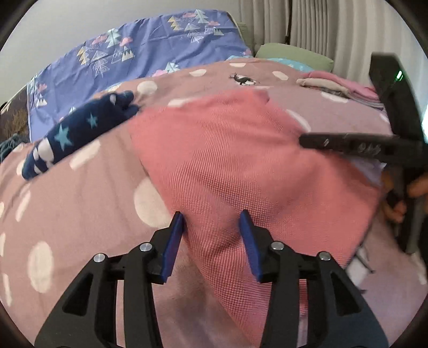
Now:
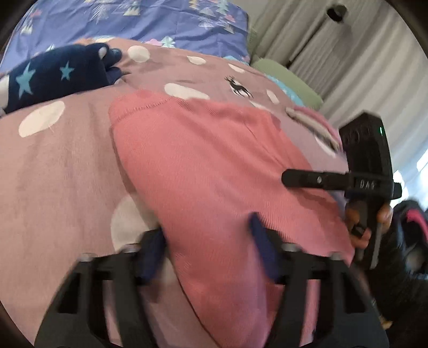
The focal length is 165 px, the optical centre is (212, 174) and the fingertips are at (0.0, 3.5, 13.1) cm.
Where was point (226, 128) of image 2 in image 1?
[214, 114]
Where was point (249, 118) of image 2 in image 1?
[235, 100]
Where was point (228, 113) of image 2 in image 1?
[215, 102]
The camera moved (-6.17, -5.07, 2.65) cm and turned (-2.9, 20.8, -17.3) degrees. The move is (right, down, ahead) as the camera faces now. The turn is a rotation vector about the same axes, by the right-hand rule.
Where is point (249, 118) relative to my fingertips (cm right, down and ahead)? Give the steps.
Match in image 1: (235, 100)
Lens distortion: small
Without the rotation = (235, 100) rotated by (2.9, -20.8, 17.3) degrees = (198, 92)
Disparity in x = 198 - 249 = -51 px
Pixels from centre = 198 - 212 = -14 px
Depth = (focal length * move right - pixels from centre * move ahead) / disparity = (165 * (-6.17) - (-14) * 2.65) / (-51) = (-1018.05 - (-37.1)) / (-51) = -980.95 / (-51) = 19.2 cm
Right of the camera ~ 4.6 cm
Down from the camera ~ -7.0 cm
From the fingertips = (right, down, depth) - fingertips = (4.6, -7.0, 19.2) - (0.0, 3.5, 13.1) = (4.6, -10.5, 6.1) cm
Would the fingertips close on that exact spot? no
